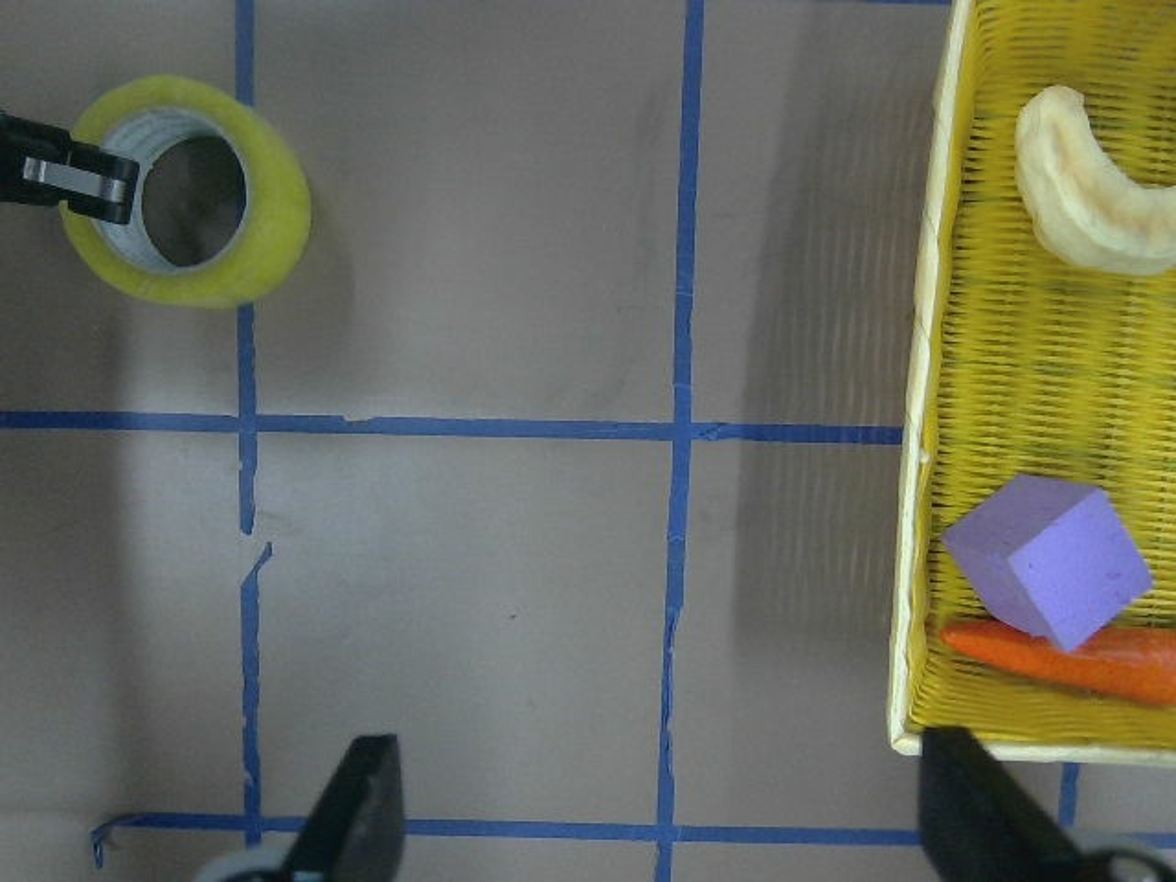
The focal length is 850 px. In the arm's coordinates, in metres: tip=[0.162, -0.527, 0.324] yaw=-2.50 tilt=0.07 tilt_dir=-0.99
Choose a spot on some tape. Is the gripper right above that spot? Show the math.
Tape: pixel (149, 114)
Going straight down, the gripper lands at: (616, 525)
Error right in the image ≈ -0.228 m
Error up in the image ≈ 0.216 m
Image right, in the arm's axes = (cos(yaw), sin(yaw)) = (cos(-2.50), sin(-2.50)) = (-0.801, -0.598)
Image up, in the arm's axes = (-sin(yaw), cos(yaw)) = (0.598, -0.801)
Move = error right × image right + error up × image up = -0.228 × (-0.801, -0.598) + 0.216 × (0.598, -0.801) = (0.312, -0.037) m
New position = tip + move = (0.162, -0.527) + (0.312, -0.037) = (0.474, -0.564) m
Distance to move = √(0.312² + (-0.037)²) = 0.314 m
Lined up (within 0.02 m)? 0.314 ≥ 0.02, so no
